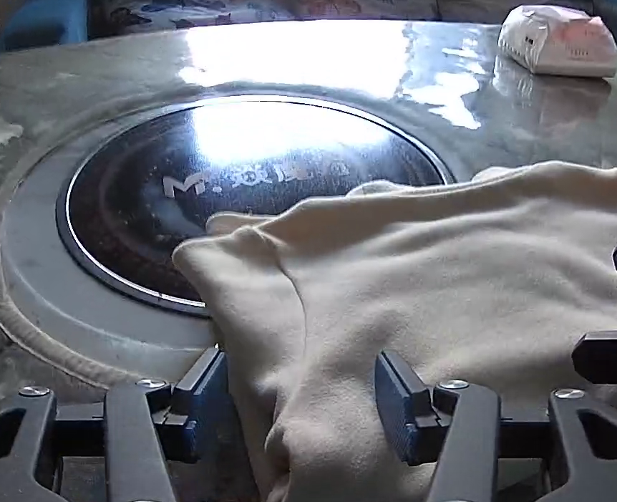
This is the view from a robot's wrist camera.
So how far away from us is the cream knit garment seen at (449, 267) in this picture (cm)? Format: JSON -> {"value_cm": 21.7}
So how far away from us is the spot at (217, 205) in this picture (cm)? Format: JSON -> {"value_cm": 29.3}
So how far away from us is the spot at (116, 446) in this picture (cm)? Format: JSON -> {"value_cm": 8.1}
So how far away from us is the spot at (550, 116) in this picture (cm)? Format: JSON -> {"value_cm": 41.6}
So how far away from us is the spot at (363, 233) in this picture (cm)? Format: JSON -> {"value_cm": 24.1}
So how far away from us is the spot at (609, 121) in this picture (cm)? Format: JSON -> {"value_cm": 42.5}
